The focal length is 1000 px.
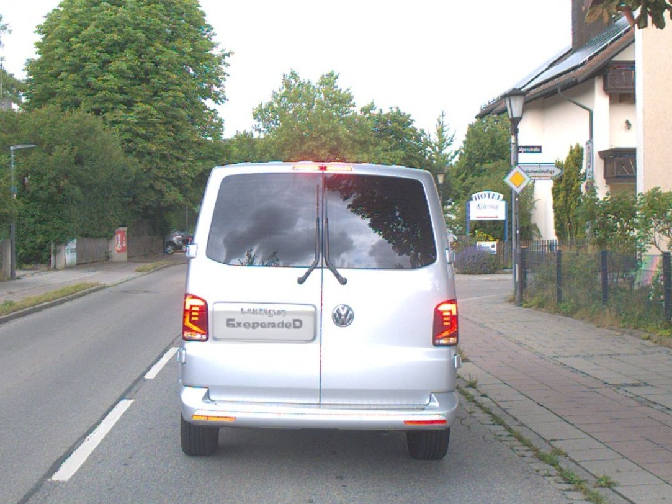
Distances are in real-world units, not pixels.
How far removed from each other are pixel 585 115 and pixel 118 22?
23.1 meters

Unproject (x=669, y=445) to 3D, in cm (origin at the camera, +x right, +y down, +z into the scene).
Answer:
(238, 132, 734)

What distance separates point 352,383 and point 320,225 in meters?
0.95

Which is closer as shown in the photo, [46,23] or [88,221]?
[88,221]

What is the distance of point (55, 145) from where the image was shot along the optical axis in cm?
3574

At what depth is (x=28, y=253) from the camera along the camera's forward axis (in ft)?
120

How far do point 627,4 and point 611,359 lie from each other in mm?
6247

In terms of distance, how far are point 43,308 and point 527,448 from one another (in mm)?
14057

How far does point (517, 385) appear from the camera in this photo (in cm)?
1027

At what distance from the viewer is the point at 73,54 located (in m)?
48.2

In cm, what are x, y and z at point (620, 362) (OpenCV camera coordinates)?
(326, 121, 1177)

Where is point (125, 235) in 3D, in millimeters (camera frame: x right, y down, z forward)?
(-10217, -759, 48015)

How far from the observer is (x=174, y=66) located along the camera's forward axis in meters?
49.9

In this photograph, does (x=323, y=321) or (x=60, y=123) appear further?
(x=60, y=123)

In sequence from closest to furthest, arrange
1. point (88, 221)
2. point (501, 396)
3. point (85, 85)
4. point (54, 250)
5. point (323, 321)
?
1. point (323, 321)
2. point (501, 396)
3. point (54, 250)
4. point (88, 221)
5. point (85, 85)

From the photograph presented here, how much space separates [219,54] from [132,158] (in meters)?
13.0

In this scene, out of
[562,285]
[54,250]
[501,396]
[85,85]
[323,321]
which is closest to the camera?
[323,321]

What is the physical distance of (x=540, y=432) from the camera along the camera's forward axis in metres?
7.97

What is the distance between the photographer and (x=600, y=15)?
6.59 meters

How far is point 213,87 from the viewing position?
56.3 metres

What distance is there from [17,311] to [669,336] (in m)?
11.0

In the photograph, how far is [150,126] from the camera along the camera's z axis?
48.2m

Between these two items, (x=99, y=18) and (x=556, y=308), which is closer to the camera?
(x=556, y=308)
